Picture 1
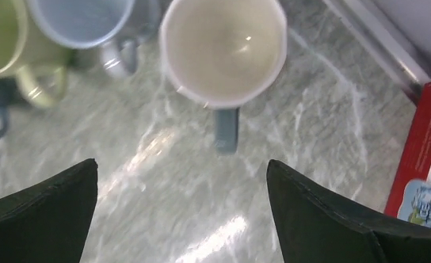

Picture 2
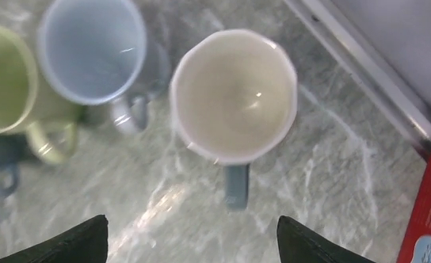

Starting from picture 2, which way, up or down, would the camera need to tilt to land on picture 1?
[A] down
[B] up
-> [A] down
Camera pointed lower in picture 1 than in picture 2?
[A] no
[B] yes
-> [B] yes
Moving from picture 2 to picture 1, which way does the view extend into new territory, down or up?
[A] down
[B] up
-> [A] down
